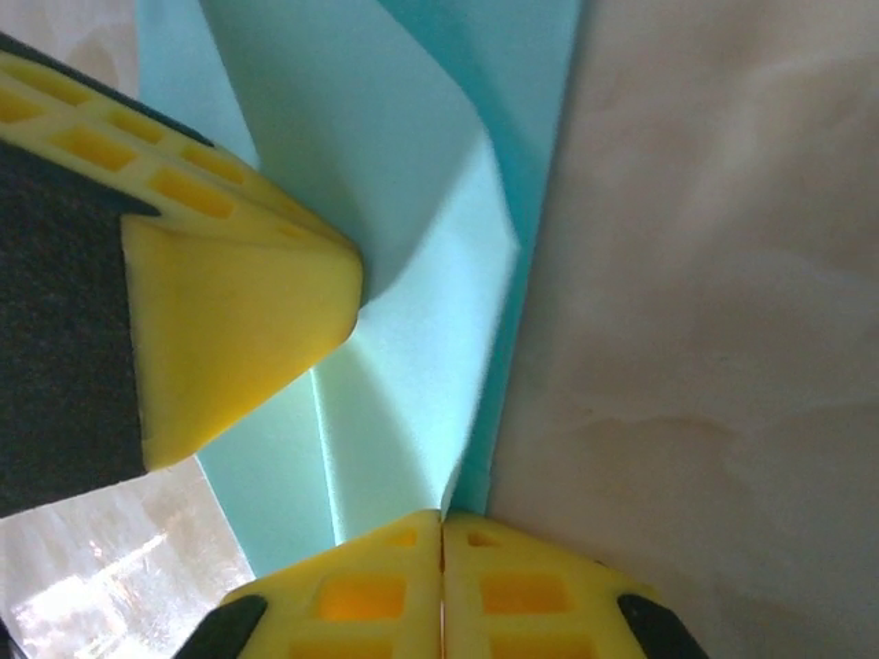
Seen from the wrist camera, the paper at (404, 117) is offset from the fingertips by 0.006 metres to the left.
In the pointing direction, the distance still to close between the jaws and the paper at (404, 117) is 0.017 metres.
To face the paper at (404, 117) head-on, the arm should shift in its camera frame up.
